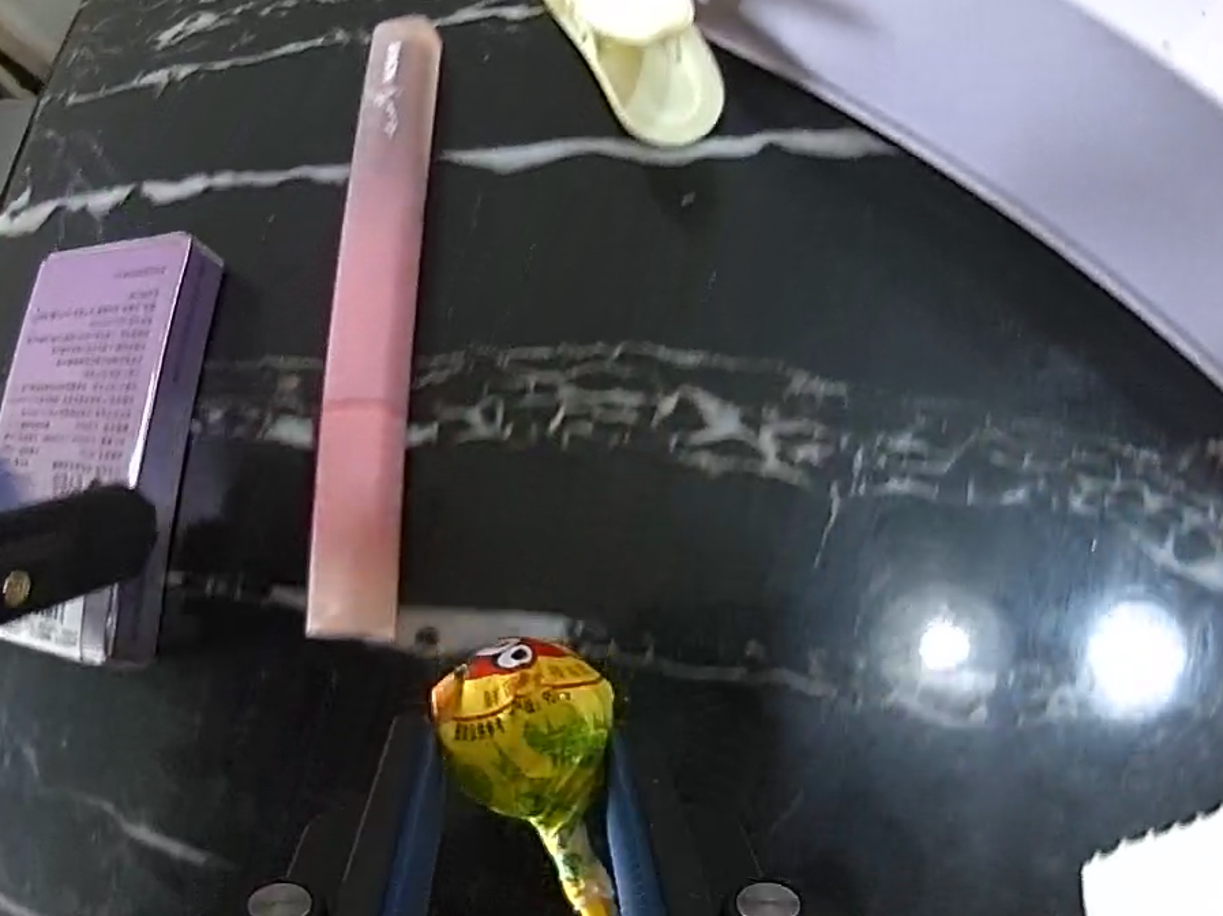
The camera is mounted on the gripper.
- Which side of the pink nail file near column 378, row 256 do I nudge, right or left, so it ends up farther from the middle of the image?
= right
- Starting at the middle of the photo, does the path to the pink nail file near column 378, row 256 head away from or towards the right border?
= away from
